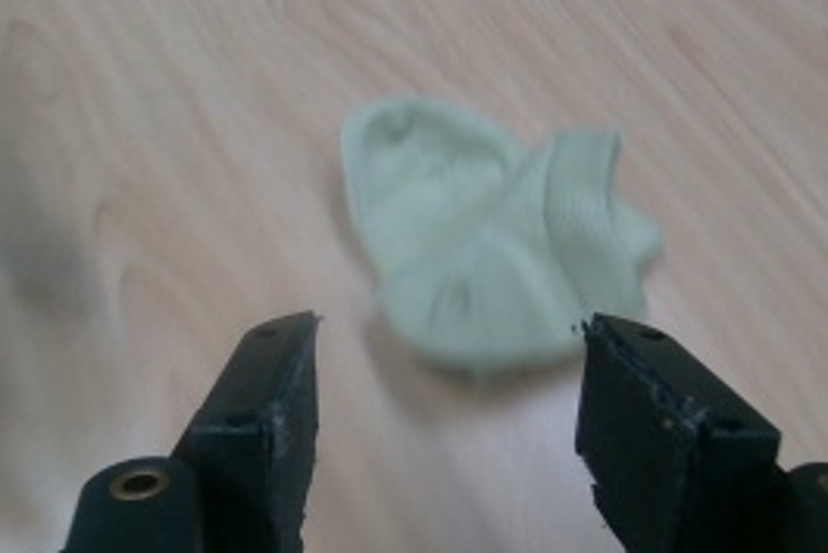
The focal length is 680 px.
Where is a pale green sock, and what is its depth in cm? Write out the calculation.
Position in the image: (507, 242)
Edge pixels: (373, 263), (610, 181)
Apparent span = sqrt((610 - 373)**2 + (263 - 181)**2) = 251 px
Physical span ~ 7.3 cm
Depth = focal length * physical span / apparent span = 680 * 7.3 / 251 = 19.8 cm
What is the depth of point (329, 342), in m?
0.199
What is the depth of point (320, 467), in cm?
18.3
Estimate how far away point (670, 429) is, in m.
0.076
